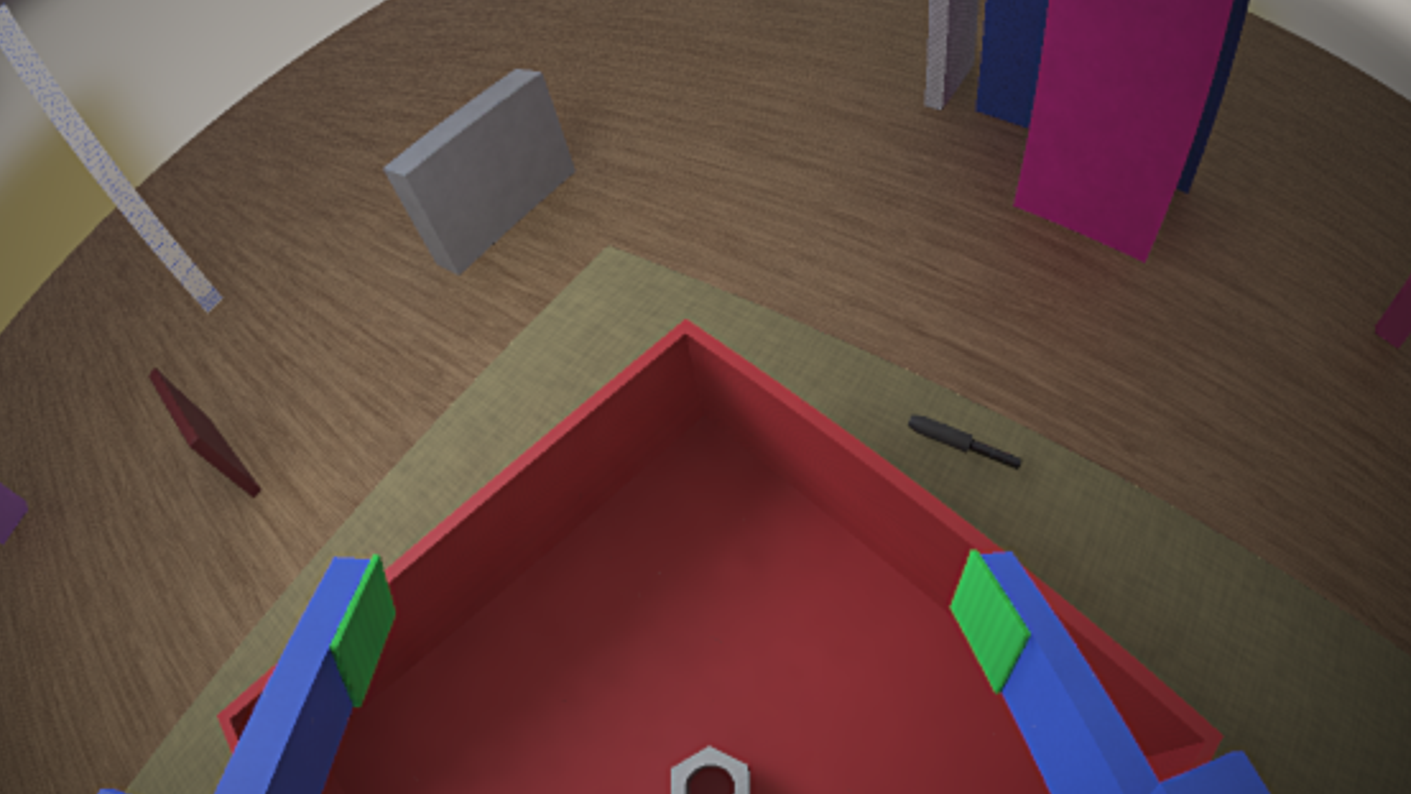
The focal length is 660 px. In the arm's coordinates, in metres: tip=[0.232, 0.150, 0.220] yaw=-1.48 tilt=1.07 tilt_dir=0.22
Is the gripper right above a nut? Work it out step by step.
Nut: pixel (682, 787)
Spot straight below the gripper: (744, 730)
Error right in the picture ≈ -0.025 m
Error up in the picture ≈ -0.026 m
Picture right, in the arm's axes = (cos(yaw), sin(yaw)) = (cos(-1.48), sin(-1.48)) = (0.091, -0.996)
Picture up, in the arm's axes = (-sin(yaw), cos(yaw)) = (0.996, 0.091)
Move = error right × picture right + error up × picture up = -0.025 × (0.091, -0.996) + (-0.026) × (0.996, 0.091) = (-0.028, 0.023) m
Target = tip + move = (0.232, 0.150) + (-0.028, 0.023) = (0.204, 0.173) m
Length of the move = √((-0.028)² + 0.023²) = 0.036 m
Lined up (within 0.02 m)? 0.036 ≥ 0.02, so no
